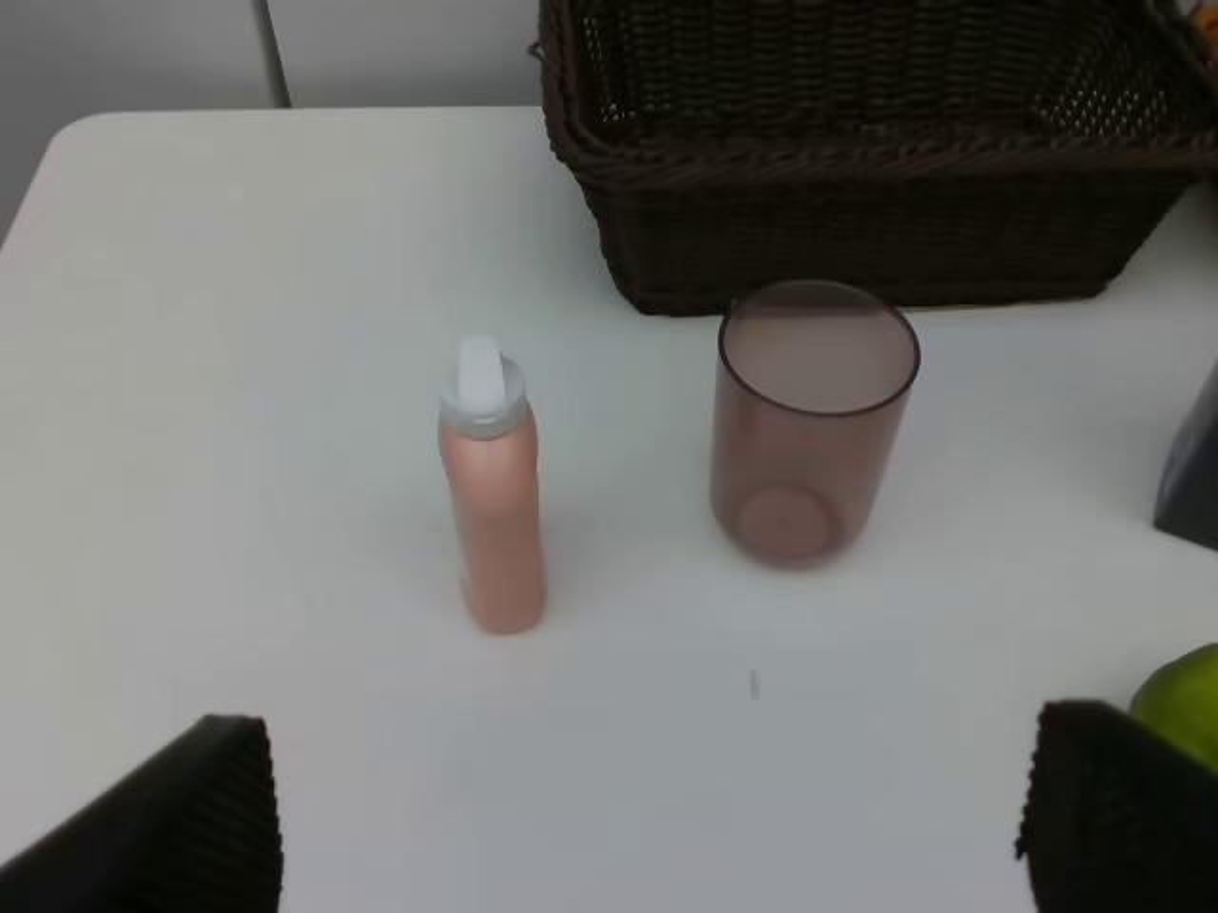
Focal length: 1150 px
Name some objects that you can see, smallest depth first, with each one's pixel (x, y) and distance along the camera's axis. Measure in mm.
- green fruit: [1178, 702], 365 mm
- pink bottle: [488, 428], 371 mm
- translucent brown cup: [815, 379], 445 mm
- dark brown wicker basket: [908, 153], 467 mm

